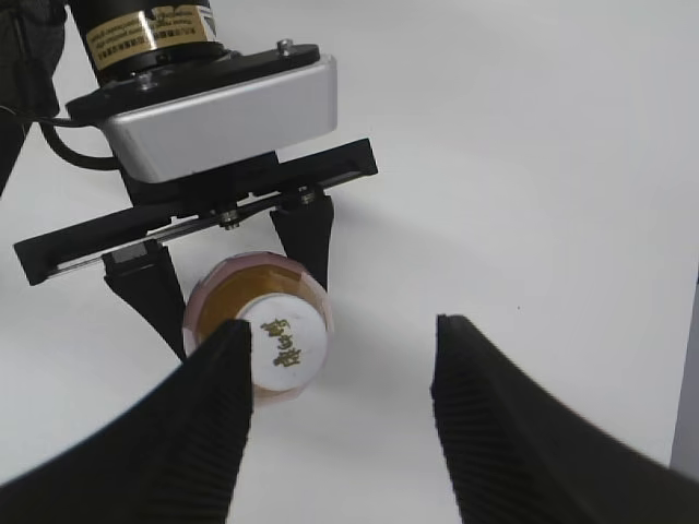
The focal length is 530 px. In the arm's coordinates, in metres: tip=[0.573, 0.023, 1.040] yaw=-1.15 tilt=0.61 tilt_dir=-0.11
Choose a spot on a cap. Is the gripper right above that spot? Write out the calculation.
Cap: pixel (283, 347)
Where the gripper would land: (296, 339)
Error right in the image ≈ -0.004 m
Error up in the image ≈ -0.002 m
Image right, in the arm's axes = (cos(yaw), sin(yaw)) = (cos(-1.15), sin(-1.15)) = (0.408, -0.913)
Image up, in the arm's axes = (-sin(yaw), cos(yaw)) = (0.913, 0.408)
Move = error right × image right + error up × image up = -0.004 × (0.408, -0.913) + (-0.002) × (0.913, 0.408) = (-0.003, 0.003) m
New position = tip + move = (0.573, 0.023) + (-0.003, 0.003) = (0.570, 0.026) m
Distance to move = √((-0.003)² + 0.003²) = 0.004 m
Lined up (within 0.02 m)? 0.004 < 0.02, so yes
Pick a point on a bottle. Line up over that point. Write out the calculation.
Bottle: pixel (218, 300)
Where the gripper would land: (296, 339)
Error right in the image ≈ -0.017 m
Error up in the image ≈ 0.011 m
Image right, in the arm's axes = (cos(yaw), sin(yaw)) = (cos(-1.15), sin(-1.15)) = (0.408, -0.913)
Image up, in the arm's axes = (-sin(yaw), cos(yaw)) = (0.913, 0.408)
Move = error right × image right + error up × image up = -0.017 × (0.408, -0.913) + 0.011 × (0.913, 0.408) = (0.003, 0.020) m
New position = tip + move = (0.573, 0.023) + (0.003, 0.020) = (0.576, 0.043) m
Distance to move = √(0.003² + 0.020²) = 0.02022 m
Lined up already (within 0.02 m)? 0.02022 ≥ 0.02, so no
